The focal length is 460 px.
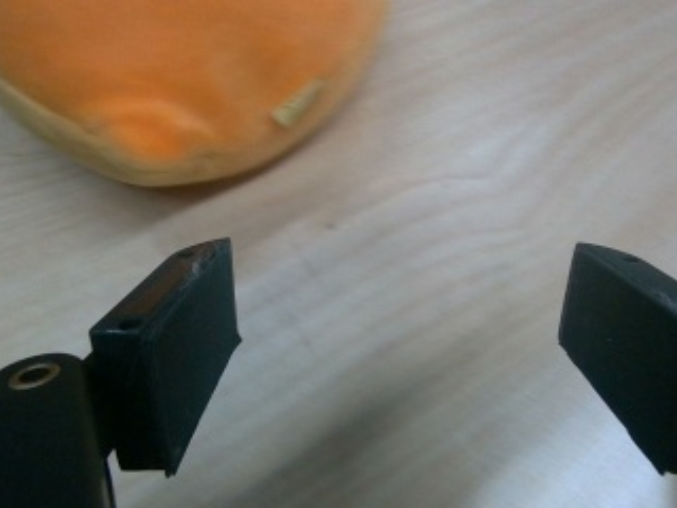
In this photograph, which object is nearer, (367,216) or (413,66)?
(367,216)

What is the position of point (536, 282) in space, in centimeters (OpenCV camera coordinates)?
(7.0, 1.0, 15.9)

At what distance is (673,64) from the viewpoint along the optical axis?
0.202 m

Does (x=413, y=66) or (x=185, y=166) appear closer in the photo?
(x=185, y=166)

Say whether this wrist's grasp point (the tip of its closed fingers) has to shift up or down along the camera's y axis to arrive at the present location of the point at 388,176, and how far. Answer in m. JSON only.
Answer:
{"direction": "up", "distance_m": 0.038}

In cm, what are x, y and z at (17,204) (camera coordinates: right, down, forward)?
(-12.5, -1.9, 18.3)

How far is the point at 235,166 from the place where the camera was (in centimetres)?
17.0

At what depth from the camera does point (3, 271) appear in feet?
0.559

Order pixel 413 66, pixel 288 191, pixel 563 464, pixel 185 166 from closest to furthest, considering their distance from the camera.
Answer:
pixel 563 464 → pixel 185 166 → pixel 288 191 → pixel 413 66

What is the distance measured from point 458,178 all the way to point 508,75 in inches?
2.48

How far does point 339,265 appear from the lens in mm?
165

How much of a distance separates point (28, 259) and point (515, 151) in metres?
0.191

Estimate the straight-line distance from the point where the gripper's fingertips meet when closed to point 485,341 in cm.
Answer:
5.5

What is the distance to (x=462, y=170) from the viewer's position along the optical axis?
0.593 ft

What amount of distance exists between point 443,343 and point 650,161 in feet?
0.382

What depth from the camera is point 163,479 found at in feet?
0.452

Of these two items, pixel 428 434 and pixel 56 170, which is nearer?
pixel 428 434

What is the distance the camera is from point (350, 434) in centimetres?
14.0

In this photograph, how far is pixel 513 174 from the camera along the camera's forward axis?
0.179 meters

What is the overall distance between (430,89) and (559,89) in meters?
0.057

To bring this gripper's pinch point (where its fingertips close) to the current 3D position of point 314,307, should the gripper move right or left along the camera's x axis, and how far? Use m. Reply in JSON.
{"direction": "left", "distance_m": 0.023}

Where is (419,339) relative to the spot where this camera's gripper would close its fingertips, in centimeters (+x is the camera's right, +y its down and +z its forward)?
(1.3, 2.1, 3.9)

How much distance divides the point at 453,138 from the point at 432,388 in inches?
3.99

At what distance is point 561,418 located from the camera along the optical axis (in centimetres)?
13.9

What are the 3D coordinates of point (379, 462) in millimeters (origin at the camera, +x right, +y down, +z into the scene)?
(12, 62, 136)

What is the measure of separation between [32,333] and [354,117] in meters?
0.144

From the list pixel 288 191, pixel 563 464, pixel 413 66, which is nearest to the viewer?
pixel 563 464
